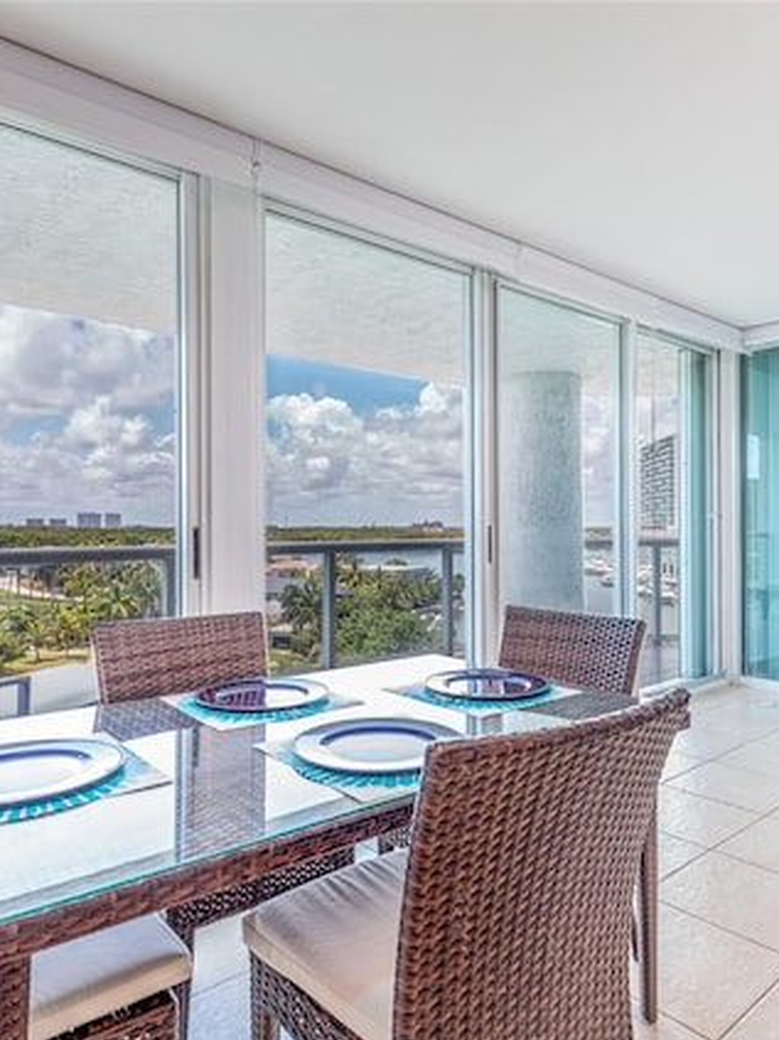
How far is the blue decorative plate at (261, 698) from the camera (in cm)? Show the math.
Edge pixels: (195, 701), (327, 691)
Physical size ≈ 31.1 cm
Size in pixels = √((327 - 195)² + (701 - 691)²) = 132 px
Focal length ≈ 730 px
Distance from the camera = focal length · physical size / size in pixels = 730 · 31.1 / 132 = 172.0 cm
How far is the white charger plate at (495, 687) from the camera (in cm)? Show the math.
Edge pixels: (424, 685), (550, 685)
Physical size ≈ 31.1 cm
Size in pixels = 550 - 424 = 126 px
Distance from the camera = focal length · physical size / size in pixels = 730 · 31.1 / 126 = 180.2 cm
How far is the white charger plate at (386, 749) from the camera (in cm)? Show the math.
Edge pixels: (296, 735), (460, 735)
Physical size ≈ 31.3 cm
Size in pixels = 460 - 296 = 164 px
Distance from the camera = focal length · physical size / size in pixels = 730 · 31.3 / 164 = 139.3 cm
